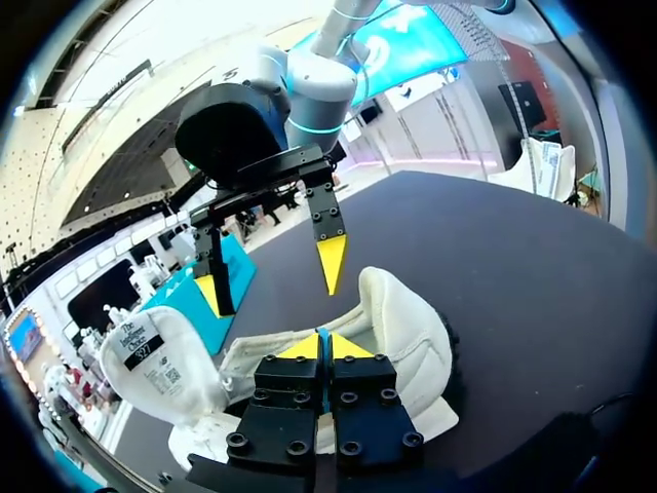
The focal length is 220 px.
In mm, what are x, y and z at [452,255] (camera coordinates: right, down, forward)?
(171, 5, 261)

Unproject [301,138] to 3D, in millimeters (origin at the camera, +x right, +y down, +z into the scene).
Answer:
(-40, -179, 308)

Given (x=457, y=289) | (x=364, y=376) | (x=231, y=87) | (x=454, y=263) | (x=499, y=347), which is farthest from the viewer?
(x=454, y=263)

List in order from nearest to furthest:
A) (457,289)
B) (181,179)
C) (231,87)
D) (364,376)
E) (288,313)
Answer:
(364,376) → (231,87) → (457,289) → (288,313) → (181,179)

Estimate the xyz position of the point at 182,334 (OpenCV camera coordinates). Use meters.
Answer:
(-0.094, 0.054, 0.111)

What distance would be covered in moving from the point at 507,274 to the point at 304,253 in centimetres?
47.1

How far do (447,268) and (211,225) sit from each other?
0.881 feet

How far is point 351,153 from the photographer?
6.066 m

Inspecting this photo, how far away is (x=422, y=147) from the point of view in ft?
12.127

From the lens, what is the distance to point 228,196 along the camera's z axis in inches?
6.70

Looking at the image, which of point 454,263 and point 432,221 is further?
point 432,221

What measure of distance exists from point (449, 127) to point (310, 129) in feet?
11.945

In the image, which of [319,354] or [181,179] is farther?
[181,179]

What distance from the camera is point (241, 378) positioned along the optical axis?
0.125m

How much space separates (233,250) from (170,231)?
22.886ft

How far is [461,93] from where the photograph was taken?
121.3 centimetres

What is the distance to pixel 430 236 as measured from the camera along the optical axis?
1.076 feet

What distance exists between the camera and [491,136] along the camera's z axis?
3.886 ft

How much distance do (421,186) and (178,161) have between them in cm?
776.5

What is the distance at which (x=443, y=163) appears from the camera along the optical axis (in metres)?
3.389

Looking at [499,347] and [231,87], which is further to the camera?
[499,347]

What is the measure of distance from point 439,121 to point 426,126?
1.368 ft

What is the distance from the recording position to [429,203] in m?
0.436
